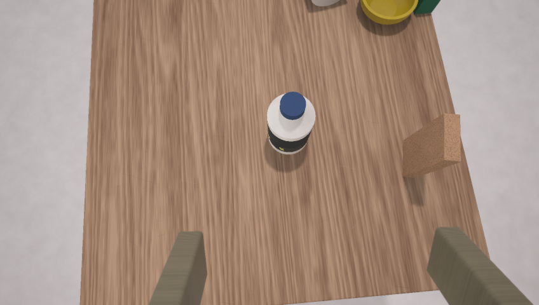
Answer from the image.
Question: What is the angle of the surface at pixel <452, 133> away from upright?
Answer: About 90°

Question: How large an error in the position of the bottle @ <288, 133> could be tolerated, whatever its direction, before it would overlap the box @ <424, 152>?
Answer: About 14.4 cm

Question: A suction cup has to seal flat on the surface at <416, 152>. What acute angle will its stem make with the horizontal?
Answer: About 0°

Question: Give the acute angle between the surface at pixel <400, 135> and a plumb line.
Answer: About 90°

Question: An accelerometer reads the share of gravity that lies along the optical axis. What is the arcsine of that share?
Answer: About 77°

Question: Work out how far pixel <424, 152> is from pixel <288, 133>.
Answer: About 17.7 cm

